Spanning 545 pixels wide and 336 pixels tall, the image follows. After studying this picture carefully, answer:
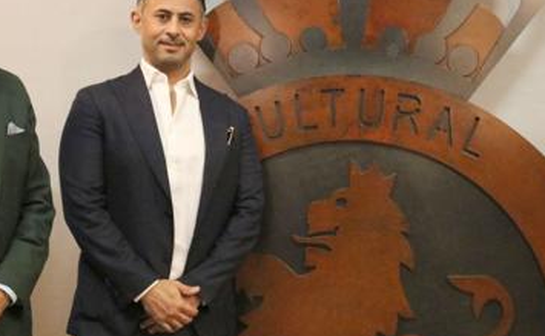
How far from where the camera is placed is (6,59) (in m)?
2.78

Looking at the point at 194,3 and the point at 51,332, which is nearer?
the point at 194,3

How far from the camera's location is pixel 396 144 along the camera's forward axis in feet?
8.58

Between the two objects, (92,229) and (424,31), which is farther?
(424,31)

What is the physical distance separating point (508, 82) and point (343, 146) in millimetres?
555

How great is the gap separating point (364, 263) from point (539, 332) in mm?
535

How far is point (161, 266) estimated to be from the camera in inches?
88.0

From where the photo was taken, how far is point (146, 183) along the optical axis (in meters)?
2.23

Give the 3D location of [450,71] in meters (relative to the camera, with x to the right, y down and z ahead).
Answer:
(0.51, -0.28, 2.62)

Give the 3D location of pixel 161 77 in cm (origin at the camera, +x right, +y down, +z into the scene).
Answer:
(-28, -23, 233)

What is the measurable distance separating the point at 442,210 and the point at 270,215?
1.61 ft

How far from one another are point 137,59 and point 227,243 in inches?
30.0

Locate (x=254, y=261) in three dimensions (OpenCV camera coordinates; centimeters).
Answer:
(-5, 27, 263)

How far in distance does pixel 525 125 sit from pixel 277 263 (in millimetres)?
858

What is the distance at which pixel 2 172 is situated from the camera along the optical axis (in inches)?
81.4

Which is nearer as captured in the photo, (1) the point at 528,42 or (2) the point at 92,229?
(2) the point at 92,229

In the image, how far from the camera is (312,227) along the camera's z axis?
8.61ft

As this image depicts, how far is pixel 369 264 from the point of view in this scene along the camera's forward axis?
8.62ft

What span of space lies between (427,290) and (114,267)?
37.1 inches

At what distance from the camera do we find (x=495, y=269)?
2.62 metres

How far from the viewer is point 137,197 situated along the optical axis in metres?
2.23
